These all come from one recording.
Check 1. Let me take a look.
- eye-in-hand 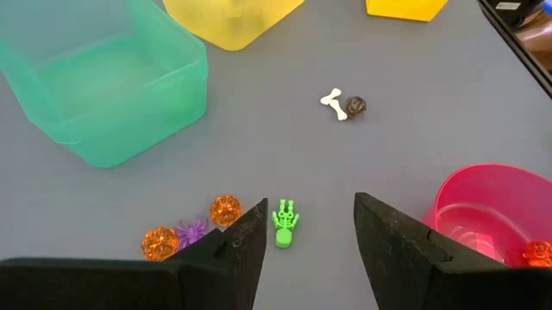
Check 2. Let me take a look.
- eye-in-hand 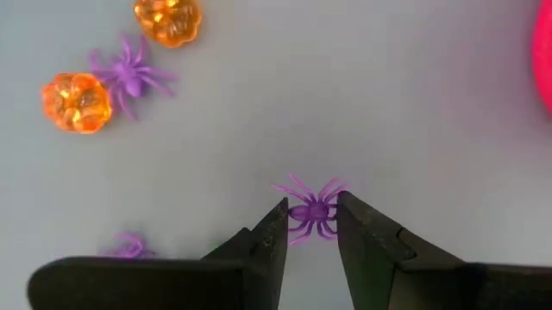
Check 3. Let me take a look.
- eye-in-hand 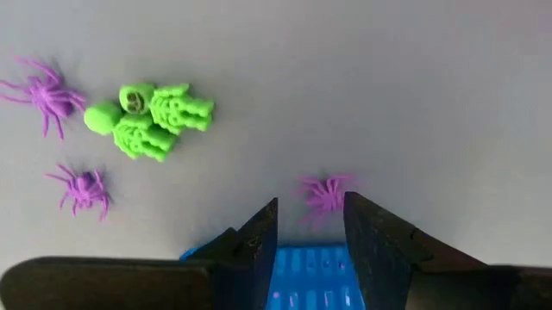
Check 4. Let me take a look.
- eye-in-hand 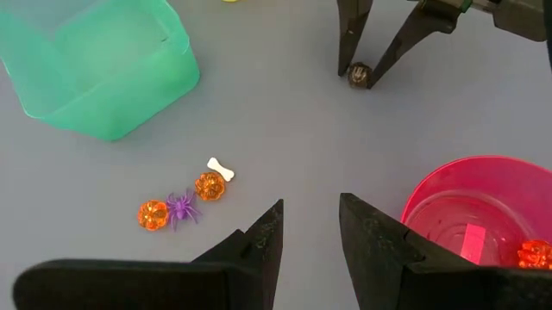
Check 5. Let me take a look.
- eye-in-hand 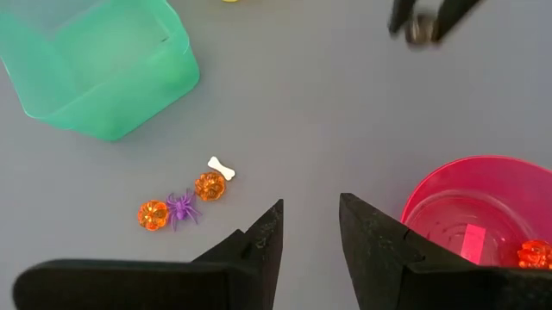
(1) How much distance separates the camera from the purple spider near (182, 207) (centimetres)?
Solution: 22 cm
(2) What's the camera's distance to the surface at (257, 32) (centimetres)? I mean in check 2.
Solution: 11 cm
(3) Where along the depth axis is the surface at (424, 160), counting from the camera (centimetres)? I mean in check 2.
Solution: 13 cm
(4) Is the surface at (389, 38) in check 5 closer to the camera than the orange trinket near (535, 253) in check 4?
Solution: no
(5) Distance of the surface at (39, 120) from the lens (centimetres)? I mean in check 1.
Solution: 17 cm
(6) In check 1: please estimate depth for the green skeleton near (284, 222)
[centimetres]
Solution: 20 cm
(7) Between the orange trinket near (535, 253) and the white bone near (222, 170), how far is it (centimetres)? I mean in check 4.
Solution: 23 cm
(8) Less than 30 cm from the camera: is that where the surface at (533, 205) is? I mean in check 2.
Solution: yes
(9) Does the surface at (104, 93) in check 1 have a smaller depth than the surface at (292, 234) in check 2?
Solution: no
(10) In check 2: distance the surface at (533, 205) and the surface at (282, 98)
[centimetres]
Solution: 13 cm
